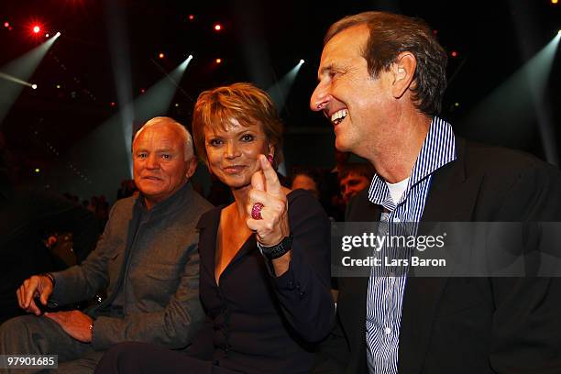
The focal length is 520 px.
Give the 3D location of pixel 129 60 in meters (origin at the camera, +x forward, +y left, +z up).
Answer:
(12.77, 3.70, 3.12)

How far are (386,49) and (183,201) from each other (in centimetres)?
138

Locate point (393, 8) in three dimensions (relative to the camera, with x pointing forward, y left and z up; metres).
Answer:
(9.13, -1.99, 3.13)

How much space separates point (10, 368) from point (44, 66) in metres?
10.9

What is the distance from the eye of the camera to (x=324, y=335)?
5.16ft

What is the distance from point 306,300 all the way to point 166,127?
144cm

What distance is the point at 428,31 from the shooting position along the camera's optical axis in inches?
60.7

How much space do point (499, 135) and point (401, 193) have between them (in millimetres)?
12004

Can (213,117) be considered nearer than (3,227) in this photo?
Yes

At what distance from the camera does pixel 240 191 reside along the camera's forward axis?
2.13 m

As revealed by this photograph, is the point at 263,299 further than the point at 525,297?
Yes

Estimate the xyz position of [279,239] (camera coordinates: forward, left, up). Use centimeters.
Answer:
(138, 0, -14)

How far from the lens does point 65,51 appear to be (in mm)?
11336

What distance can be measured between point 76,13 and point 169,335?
964 cm

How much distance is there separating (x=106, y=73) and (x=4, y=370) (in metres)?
11.6

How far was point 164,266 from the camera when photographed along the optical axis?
226 cm

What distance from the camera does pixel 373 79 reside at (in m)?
1.49

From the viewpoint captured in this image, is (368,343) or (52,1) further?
(52,1)

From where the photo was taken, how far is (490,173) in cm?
127

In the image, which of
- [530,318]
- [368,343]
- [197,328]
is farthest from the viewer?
[197,328]

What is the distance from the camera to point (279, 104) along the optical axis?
13594mm

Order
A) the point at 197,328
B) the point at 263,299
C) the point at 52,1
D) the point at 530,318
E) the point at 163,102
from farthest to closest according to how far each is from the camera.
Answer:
the point at 163,102 > the point at 52,1 > the point at 197,328 > the point at 263,299 > the point at 530,318

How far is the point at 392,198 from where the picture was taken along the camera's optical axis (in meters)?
1.56
